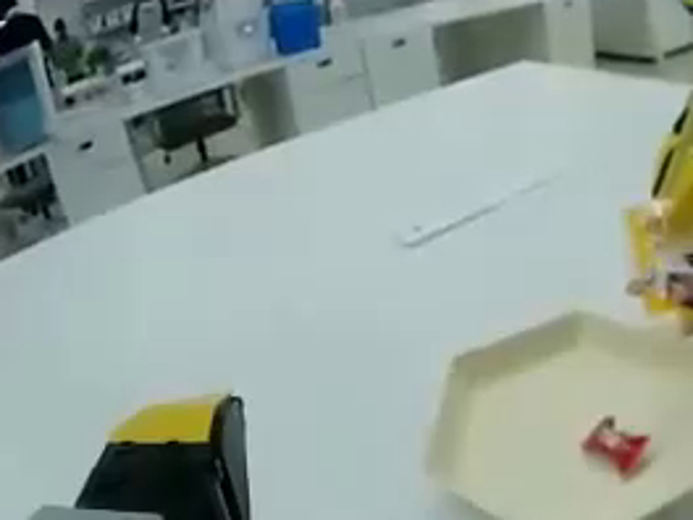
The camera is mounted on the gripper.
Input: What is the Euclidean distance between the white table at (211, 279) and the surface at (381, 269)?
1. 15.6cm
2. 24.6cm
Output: 2
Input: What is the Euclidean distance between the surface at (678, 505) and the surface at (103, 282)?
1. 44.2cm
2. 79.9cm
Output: 2
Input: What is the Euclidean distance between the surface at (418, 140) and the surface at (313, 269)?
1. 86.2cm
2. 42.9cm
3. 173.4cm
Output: 2
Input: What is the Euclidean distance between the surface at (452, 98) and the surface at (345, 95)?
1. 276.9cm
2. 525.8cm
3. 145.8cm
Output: 3
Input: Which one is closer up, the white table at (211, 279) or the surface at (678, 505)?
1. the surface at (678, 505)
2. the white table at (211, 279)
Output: 1
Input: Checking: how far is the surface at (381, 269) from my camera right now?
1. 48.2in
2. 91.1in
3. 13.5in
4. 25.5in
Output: 4
